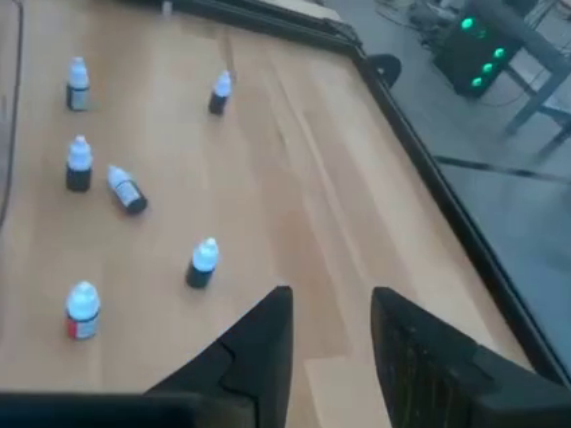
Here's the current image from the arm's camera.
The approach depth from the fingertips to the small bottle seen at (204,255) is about 7.6 inches.
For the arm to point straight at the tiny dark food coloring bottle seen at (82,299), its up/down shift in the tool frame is 2.6 inches down.
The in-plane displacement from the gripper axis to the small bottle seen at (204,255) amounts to 2.8 inches to the left and 2.5 inches down.
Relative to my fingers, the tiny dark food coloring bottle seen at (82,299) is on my left.
